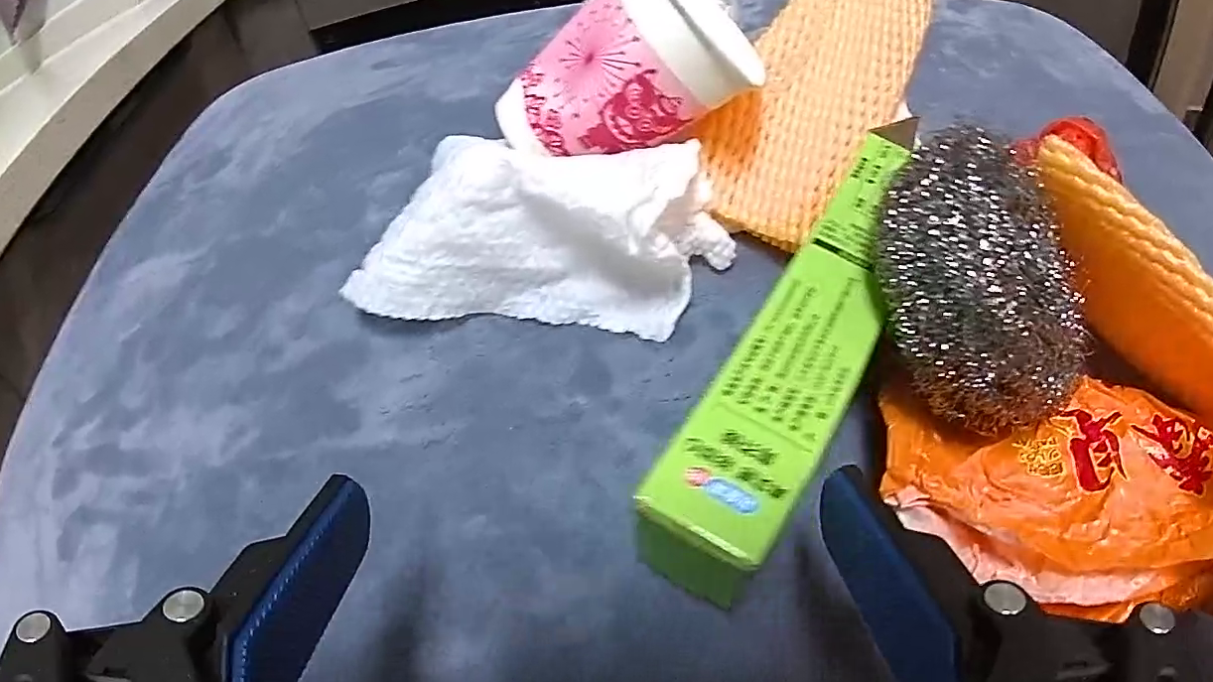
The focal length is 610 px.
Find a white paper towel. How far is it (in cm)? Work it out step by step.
Pixel: (513, 233)
Endpoints: (396, 216), (734, 246)
Size in the image = √((734 − 396)² + (246 − 216)²) = 339 px
Actual size ≈ 11.5 cm
Depth = focal length × actual size / size in the image = 610 × 11.5 / 339 = 20.7 cm
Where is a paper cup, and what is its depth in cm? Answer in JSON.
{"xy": [650, 54], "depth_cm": 18.2}
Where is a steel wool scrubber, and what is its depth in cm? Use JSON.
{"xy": [971, 264], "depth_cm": 11.6}
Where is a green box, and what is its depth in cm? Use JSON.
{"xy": [717, 501], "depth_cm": 11.5}
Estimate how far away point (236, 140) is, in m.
0.334
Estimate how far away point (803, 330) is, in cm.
13.9
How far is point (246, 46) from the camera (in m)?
0.632
